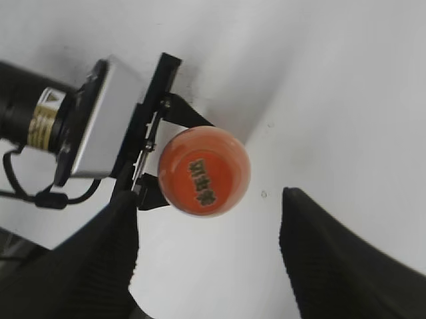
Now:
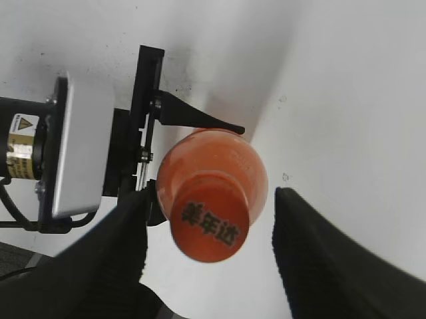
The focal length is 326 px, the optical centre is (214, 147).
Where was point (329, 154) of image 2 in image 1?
[305, 180]
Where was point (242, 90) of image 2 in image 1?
[238, 111]
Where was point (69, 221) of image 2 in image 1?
[65, 198]
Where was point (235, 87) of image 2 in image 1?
[232, 107]
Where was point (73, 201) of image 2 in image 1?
[91, 164]
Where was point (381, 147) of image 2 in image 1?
[351, 182]
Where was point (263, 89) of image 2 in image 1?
[257, 113]
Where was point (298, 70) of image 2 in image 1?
[289, 102]
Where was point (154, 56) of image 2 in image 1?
[171, 63]
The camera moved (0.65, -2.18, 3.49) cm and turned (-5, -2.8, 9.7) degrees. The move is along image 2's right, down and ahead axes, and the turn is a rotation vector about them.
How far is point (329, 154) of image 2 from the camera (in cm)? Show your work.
Same point in image 1: (305, 180)
Lens distortion: small
Without the rotation = (305, 180) rotated by (5, 2.8, -9.7) degrees = (324, 135)
Disparity in y = 135 - 154 = -19 px
Pixels from centre = 135 - 147 = -12 px
Depth = (focal length * move down - pixels from centre * move ahead) / disparity = (326 * (-2.18) - (-12) * 3.49) / (-19) = (-710.68 - (-41.88)) / (-19) = -668.8 / (-19) = 35.2 cm
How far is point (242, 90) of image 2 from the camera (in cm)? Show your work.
Same point in image 1: (238, 111)
Lens distortion: small
Without the rotation = (238, 111) rotated by (5, 2.8, -9.7) degrees = (245, 77)
Disparity in y = 77 - 90 = -13 px
Pixels from centre = 77 - 147 = -70 px
Depth = (focal length * move down - pixels from centre * move ahead) / disparity = (326 * (-2.18) - (-70) * 3.49) / (-13) = (-710.68 - (-244.3)) / (-13) = -466.38 / (-13) = 35.9 cm
